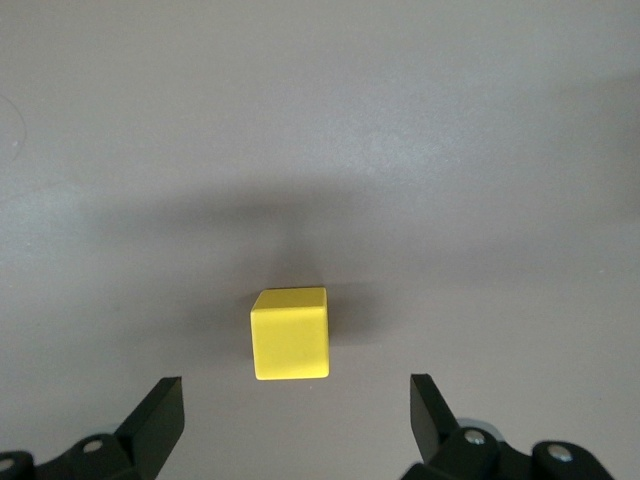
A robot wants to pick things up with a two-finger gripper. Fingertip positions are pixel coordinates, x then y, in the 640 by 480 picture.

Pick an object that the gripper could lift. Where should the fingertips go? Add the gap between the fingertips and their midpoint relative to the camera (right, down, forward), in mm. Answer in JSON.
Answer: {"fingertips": [[246, 328], [343, 325]], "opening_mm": 71, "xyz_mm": [-20, 62, 283]}

